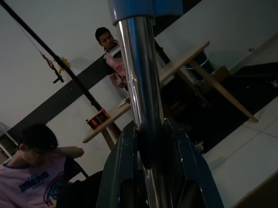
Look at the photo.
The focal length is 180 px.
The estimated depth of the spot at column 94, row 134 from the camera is 112.7 centimetres.
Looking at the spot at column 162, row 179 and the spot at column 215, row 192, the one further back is the spot at column 162, row 179.
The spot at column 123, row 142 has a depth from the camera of 8.1 centimetres.
